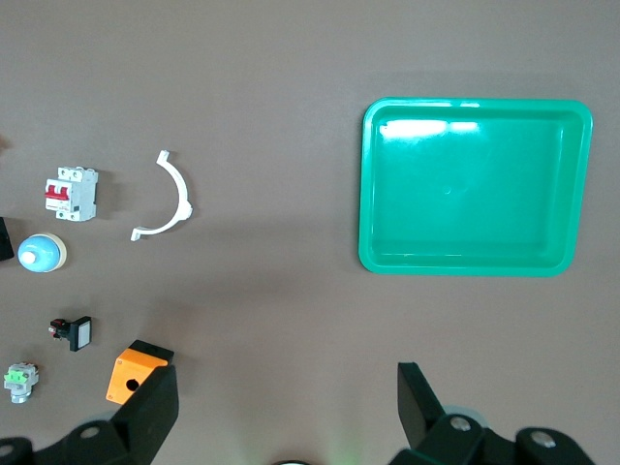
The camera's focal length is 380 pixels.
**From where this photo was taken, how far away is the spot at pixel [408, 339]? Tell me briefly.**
Somewhere near 636 millimetres.

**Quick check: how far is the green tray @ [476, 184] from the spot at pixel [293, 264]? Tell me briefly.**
Just about 316 millimetres.

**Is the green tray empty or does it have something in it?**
It's empty

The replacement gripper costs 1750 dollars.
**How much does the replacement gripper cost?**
The replacement gripper costs 1750 dollars.

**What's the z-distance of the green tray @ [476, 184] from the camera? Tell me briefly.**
Close to 583 millimetres.

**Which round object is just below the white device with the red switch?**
A blue one with a white centre

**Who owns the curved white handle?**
Can't tell from the photo

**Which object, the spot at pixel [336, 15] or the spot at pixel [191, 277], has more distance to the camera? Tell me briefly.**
the spot at pixel [191, 277]

